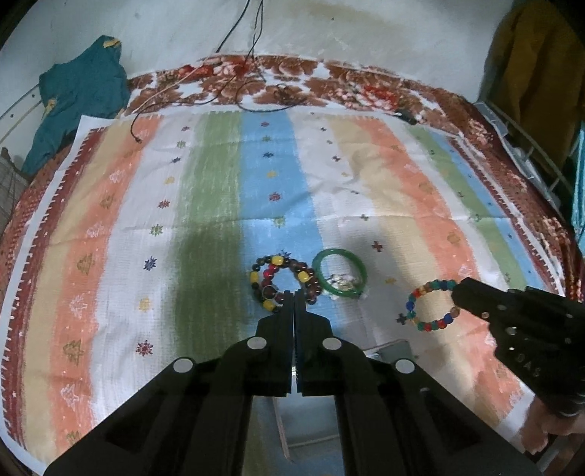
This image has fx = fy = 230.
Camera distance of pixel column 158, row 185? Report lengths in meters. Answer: 0.368 meters
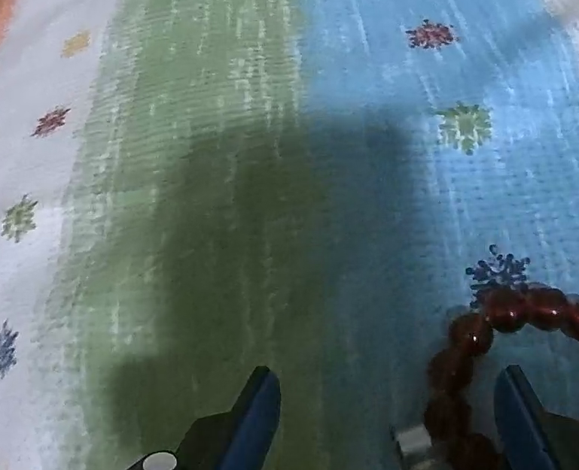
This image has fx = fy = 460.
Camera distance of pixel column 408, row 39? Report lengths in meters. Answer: 0.184 meters
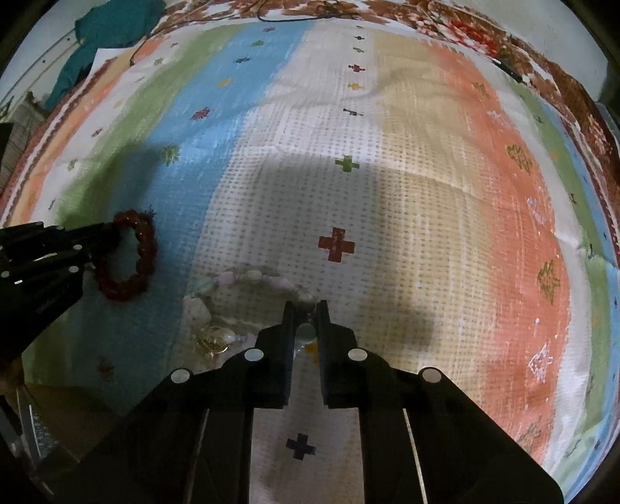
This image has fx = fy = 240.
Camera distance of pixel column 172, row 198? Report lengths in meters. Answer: 0.149 meters
